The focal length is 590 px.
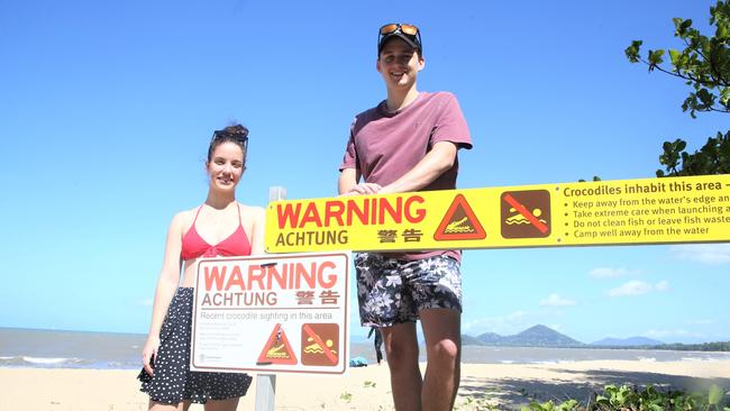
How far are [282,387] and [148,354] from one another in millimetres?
7246

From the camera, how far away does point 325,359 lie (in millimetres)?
2207

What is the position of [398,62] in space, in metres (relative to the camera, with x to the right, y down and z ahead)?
(0.17, -0.71, 2.94)

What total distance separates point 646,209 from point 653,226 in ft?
0.21

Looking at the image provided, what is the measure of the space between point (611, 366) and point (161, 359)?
1870 cm

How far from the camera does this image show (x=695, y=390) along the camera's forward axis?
4.66m

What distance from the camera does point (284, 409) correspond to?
7.58 metres

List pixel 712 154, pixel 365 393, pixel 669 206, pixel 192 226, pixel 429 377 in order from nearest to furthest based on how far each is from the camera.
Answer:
pixel 669 206 < pixel 429 377 < pixel 192 226 < pixel 712 154 < pixel 365 393

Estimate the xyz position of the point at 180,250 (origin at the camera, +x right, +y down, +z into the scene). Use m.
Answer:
(-0.97, 0.24, 3.10)

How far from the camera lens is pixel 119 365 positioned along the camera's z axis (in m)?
23.1

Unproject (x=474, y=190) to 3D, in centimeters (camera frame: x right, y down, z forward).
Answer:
(43, -6, 231)

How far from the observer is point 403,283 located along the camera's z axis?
2674 millimetres

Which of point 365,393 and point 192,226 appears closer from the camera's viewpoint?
point 192,226

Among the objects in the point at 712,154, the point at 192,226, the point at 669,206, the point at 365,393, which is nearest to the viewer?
the point at 669,206

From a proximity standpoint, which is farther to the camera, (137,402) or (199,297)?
(137,402)

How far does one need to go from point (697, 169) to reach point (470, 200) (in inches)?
170

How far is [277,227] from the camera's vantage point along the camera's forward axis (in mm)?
2592

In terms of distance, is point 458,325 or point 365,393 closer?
point 458,325

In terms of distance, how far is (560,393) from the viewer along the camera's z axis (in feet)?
28.5

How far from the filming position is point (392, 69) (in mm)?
2939

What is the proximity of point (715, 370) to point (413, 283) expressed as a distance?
15.6m

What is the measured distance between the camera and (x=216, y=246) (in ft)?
9.77

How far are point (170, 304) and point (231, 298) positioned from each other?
25.1 inches
